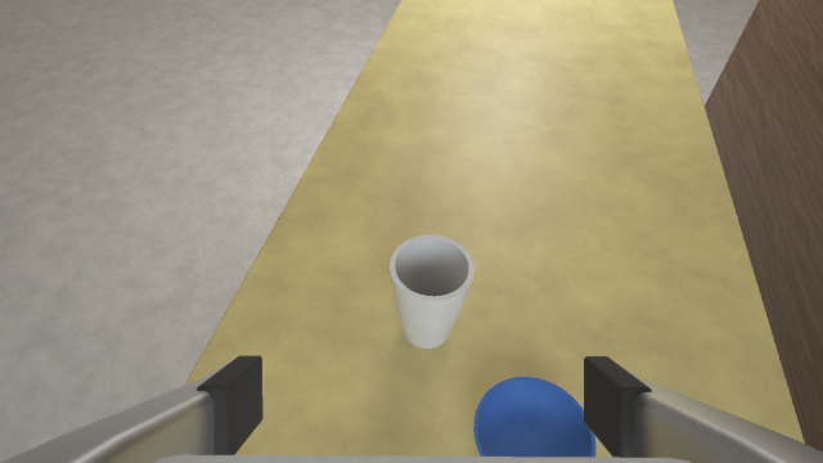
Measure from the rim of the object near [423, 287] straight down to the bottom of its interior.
Around 8.9 cm
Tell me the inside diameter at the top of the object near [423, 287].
Around 6.1 cm
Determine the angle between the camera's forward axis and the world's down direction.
Around 43 degrees
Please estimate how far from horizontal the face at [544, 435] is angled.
Around 0 degrees
